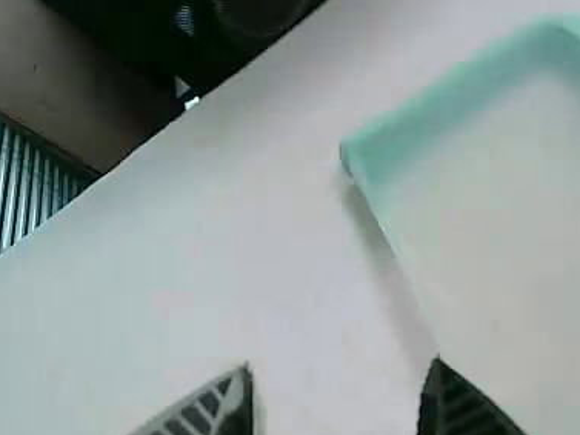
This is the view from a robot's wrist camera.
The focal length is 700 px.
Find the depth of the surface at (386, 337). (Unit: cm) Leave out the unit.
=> 27.7
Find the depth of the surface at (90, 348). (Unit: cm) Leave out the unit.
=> 36.2
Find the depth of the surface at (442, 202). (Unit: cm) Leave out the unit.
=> 29.2
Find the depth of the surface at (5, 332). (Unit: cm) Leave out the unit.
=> 40.0
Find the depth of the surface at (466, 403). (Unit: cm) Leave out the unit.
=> 11.8
